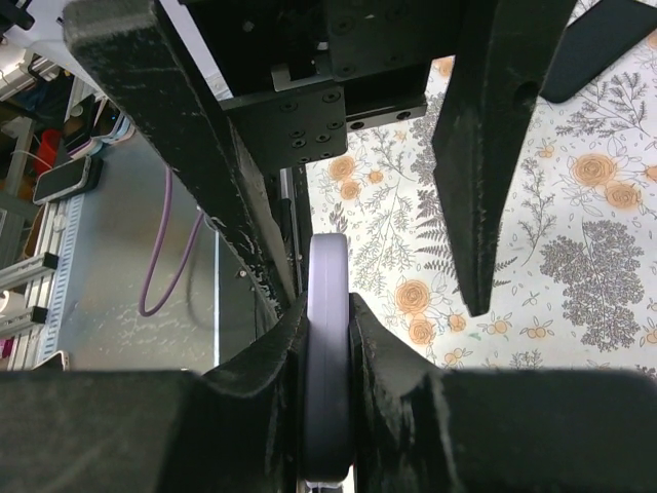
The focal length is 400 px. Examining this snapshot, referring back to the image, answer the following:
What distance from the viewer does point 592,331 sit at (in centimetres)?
37.7

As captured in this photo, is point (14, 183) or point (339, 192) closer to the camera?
point (339, 192)

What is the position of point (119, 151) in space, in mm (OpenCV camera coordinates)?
(-437, -204, 819)

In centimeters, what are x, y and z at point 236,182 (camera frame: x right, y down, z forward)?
(-2.8, -2.0, 11.9)

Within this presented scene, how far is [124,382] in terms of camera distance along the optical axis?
0.034 meters

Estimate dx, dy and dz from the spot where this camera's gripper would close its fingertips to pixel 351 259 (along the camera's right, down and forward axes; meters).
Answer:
(0.026, -0.009, 0.362)

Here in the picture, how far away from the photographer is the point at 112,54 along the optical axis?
3.43 inches

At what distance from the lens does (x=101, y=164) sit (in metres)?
0.824

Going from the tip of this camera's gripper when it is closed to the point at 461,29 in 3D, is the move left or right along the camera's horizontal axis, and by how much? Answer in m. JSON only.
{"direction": "right", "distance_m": 0.037}

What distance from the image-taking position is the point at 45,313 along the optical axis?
719 mm

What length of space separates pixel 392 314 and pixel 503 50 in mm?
385

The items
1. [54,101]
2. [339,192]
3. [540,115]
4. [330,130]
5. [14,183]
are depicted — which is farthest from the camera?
[14,183]

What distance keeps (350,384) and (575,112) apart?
0.491 metres

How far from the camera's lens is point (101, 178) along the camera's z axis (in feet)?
2.661

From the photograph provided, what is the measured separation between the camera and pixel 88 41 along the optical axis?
8.4 centimetres

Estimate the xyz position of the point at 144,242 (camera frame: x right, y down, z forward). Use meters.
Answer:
(-0.321, -0.014, 0.683)

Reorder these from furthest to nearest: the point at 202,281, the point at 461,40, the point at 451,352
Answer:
1. the point at 202,281
2. the point at 451,352
3. the point at 461,40

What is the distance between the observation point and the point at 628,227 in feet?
1.300

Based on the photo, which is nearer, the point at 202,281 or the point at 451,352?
the point at 451,352

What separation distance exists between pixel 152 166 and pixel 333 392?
75.8cm

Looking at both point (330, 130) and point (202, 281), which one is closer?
point (330, 130)

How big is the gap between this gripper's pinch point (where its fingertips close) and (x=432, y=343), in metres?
0.315

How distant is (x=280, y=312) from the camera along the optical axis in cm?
15.2

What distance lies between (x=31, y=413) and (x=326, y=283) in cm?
9.2

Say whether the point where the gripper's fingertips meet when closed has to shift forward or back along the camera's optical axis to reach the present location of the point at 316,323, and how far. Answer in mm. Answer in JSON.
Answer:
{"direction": "back", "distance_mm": 36}

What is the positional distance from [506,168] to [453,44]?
0.137 ft

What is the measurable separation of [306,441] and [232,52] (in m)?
0.117
